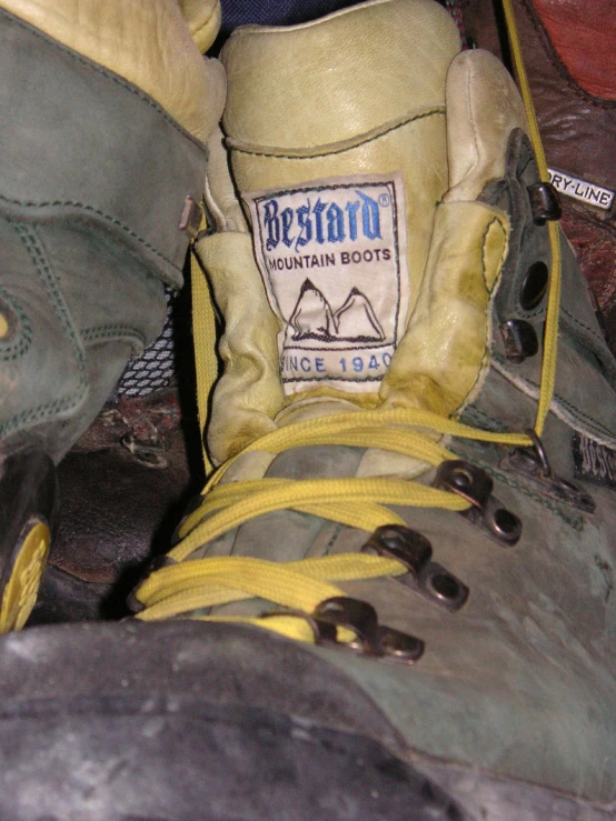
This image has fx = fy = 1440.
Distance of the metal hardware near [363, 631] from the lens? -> 31.8 centimetres
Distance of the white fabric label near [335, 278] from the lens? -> 38.5 centimetres
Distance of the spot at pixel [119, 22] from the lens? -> 35.1 centimetres
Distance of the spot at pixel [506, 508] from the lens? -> 37.2 centimetres
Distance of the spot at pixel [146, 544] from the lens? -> 52.2 centimetres
